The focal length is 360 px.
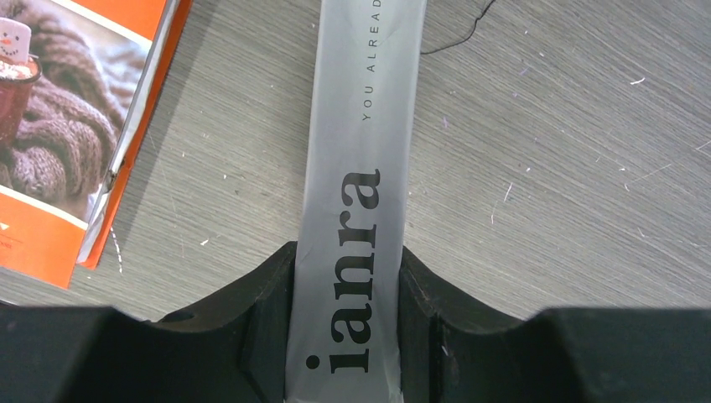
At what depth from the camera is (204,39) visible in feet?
0.848

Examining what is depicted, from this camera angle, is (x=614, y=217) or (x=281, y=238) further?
(x=614, y=217)

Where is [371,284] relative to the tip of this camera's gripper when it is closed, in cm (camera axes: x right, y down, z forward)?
(1.0, 0.7, -3.1)

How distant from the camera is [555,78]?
29.0 cm

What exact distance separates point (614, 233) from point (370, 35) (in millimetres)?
328

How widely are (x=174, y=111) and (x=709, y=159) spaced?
45.6cm

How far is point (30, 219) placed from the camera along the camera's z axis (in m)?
0.247

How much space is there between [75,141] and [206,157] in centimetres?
8.2

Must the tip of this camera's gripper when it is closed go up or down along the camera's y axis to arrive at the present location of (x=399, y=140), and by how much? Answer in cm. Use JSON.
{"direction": "up", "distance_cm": 4.0}

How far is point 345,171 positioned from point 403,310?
0.151ft

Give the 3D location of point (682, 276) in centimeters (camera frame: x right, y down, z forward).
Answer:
(32.3, 6.9, 35.0)

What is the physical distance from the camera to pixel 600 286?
34.3 cm

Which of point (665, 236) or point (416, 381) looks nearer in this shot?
point (416, 381)

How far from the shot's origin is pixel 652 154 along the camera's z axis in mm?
315

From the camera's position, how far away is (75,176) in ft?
0.796

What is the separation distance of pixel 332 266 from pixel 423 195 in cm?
20.0

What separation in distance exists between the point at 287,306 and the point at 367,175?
4.8 cm

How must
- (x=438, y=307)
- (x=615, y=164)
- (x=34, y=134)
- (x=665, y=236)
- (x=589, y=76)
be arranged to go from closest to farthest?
1. (x=438, y=307)
2. (x=34, y=134)
3. (x=589, y=76)
4. (x=615, y=164)
5. (x=665, y=236)

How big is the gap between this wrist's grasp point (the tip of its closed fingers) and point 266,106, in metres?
0.168

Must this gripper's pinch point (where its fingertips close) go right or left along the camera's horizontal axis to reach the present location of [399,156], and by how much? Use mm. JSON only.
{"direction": "right", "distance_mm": 19}

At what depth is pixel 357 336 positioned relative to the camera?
119mm

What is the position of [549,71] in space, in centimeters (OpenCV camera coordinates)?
(15.9, -10.8, 28.8)

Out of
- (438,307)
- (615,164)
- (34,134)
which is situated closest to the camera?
(438,307)

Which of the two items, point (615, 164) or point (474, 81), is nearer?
point (474, 81)

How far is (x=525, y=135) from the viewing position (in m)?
0.300

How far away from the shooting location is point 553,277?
0.336 meters

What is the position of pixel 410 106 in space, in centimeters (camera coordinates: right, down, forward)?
(2.0, -3.3, 12.0)
